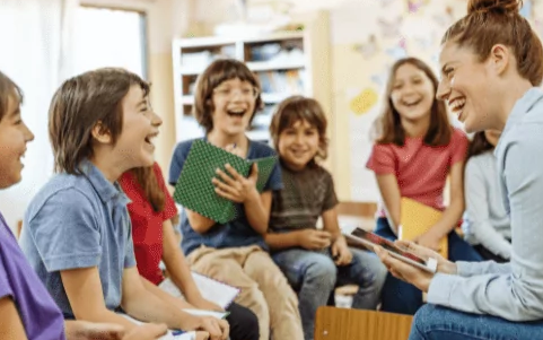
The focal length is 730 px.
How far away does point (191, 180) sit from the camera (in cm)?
234

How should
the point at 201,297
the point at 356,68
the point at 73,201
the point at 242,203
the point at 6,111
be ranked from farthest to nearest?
the point at 356,68 → the point at 242,203 → the point at 201,297 → the point at 73,201 → the point at 6,111

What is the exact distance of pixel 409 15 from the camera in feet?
17.2

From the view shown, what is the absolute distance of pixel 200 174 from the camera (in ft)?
7.70

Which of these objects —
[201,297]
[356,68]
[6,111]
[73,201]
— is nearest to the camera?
[6,111]

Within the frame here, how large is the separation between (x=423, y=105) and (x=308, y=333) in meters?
0.97

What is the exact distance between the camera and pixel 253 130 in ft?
18.7

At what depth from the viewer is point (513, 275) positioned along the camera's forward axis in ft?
4.25

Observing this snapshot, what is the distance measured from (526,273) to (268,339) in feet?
3.64

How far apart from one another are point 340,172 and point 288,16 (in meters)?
1.30

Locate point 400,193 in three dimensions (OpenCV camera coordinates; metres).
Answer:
(0.49, 0.09, 2.80)

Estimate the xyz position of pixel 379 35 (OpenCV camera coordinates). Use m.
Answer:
(0.79, -0.98, 5.38)

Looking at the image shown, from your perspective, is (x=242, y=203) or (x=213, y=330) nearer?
(x=213, y=330)

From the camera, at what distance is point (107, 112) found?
1.70m

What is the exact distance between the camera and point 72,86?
173 centimetres

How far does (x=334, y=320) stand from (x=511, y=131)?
0.81 m

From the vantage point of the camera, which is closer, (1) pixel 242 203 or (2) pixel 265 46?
(1) pixel 242 203

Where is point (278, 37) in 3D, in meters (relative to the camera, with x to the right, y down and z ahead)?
(0.05, -0.97, 5.43)

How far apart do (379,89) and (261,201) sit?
10.1 feet

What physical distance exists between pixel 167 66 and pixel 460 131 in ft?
11.9

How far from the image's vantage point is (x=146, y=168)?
79.5 inches

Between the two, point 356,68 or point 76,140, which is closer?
point 76,140

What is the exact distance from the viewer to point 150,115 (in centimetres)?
179
